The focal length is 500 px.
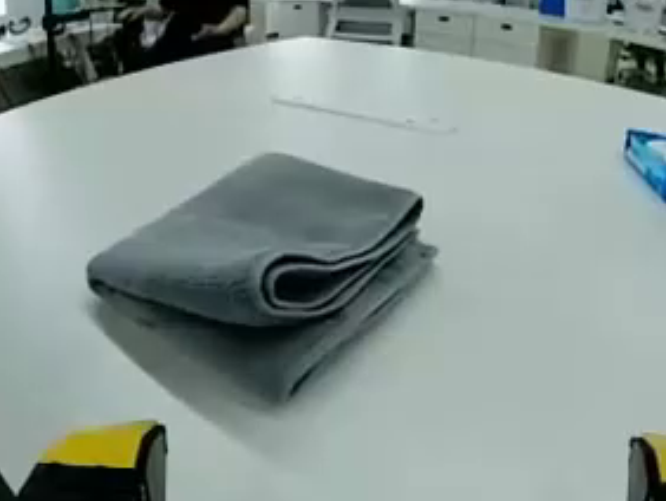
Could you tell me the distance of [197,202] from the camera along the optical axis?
373 mm

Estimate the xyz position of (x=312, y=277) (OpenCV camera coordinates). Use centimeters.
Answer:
(-1.1, 1.5, 26.4)

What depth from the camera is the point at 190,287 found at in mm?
263

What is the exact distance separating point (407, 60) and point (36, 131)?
0.811 metres

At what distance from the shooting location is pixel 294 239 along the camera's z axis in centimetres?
31.2

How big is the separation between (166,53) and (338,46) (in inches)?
42.68

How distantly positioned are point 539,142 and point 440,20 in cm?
231.5

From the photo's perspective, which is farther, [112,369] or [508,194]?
[508,194]

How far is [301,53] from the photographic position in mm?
1146

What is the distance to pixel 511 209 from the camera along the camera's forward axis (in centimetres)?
43.2

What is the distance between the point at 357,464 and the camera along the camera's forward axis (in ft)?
0.701

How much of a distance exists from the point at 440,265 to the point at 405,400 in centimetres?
13.2

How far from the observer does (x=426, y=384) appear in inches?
10.10

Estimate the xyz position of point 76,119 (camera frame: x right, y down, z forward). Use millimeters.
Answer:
(-403, -190, 683)

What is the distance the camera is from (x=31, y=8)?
9.620ft

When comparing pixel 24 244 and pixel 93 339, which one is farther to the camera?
pixel 24 244

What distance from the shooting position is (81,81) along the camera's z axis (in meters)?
1.866

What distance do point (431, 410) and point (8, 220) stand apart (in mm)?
409

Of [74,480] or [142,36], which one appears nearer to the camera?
[74,480]

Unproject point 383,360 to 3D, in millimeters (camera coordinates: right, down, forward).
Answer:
(27, 62, 273)

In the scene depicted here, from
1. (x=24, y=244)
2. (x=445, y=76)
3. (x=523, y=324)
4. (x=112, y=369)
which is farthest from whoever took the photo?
(x=445, y=76)

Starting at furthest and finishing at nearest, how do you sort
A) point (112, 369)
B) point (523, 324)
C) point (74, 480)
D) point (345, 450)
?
point (523, 324) > point (112, 369) > point (345, 450) > point (74, 480)

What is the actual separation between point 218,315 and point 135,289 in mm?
75
